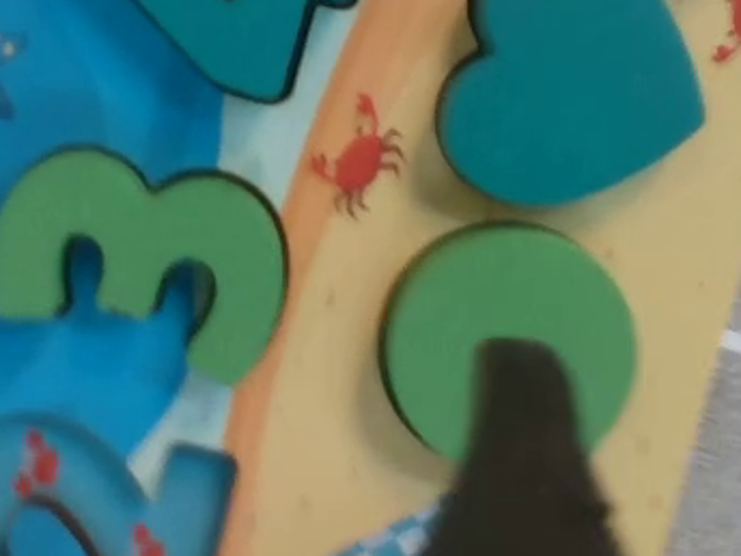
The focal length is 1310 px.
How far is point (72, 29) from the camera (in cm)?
17.3
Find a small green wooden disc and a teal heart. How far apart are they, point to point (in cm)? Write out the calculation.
Small green wooden disc: at (494, 279), depth ≈ 17.2 cm
Teal heart: at (580, 93), depth ≈ 17.1 cm
Offset across the image ≈ 2.7 cm
Depth offset = 17.2 − 17.1 = 0.1 cm
Distance = √(offset across the image² + depth offset²) = √(2.7² + 0.1²) = 2.7 cm
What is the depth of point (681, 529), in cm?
19.7
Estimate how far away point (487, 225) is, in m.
0.18
